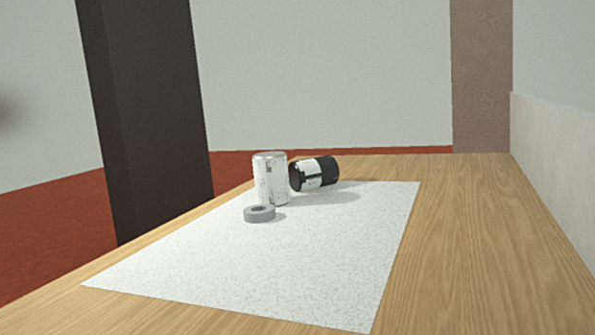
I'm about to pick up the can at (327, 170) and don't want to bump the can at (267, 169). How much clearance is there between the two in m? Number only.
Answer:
0.037
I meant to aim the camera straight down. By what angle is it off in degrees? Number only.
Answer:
78
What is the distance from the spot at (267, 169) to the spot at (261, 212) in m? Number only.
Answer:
0.107
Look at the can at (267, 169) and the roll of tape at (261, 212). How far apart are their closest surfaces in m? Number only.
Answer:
0.028
